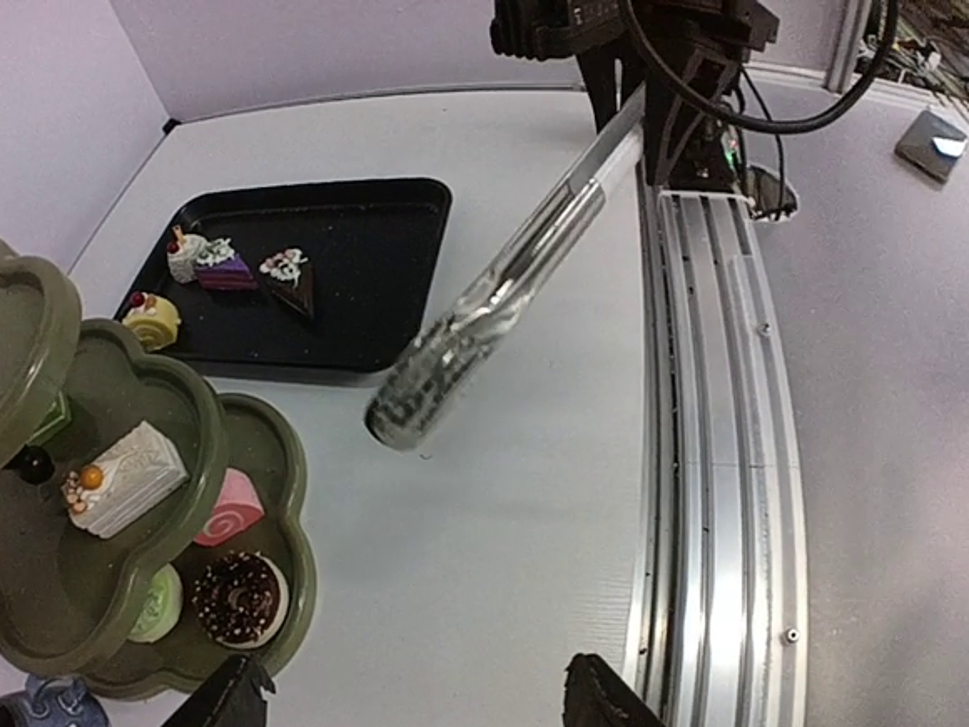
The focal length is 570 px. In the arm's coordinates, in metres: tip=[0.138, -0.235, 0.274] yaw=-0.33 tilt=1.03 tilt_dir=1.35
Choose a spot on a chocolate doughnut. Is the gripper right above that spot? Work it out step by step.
Chocolate doughnut: pixel (243, 592)
Where the gripper would land: (499, 710)
Gap right in the image ≈ -0.168 m
Gap up in the image ≈ 0.076 m
Image right, in the arm's axes = (cos(yaw), sin(yaw)) = (cos(-0.33), sin(-0.33)) = (0.946, -0.324)
Image up, in the arm's axes = (-sin(yaw), cos(yaw)) = (0.324, 0.946)
Move = gap right × image right + gap up × image up = -0.168 × (0.946, -0.324) + 0.076 × (0.324, 0.946) = (-0.134, 0.126) m
Goal = tip + move = (0.138, -0.235) + (-0.134, 0.126) = (0.004, -0.109) m
Length of the move = √((-0.134)² + 0.126²) = 0.184 m
Lined up (within 0.02 m)? 0.184 ≥ 0.02, so no
